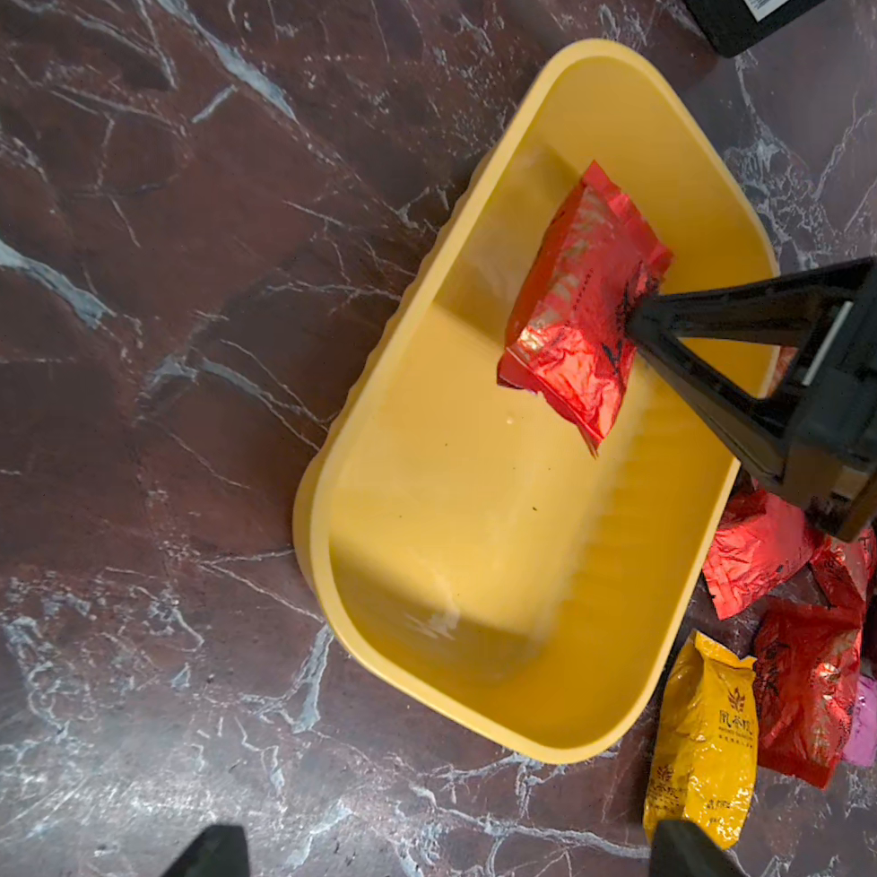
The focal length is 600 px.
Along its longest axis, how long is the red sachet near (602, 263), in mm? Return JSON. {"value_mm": 82}
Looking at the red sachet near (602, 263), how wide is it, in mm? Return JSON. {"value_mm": 42}
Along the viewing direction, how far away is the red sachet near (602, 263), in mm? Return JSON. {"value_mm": 228}
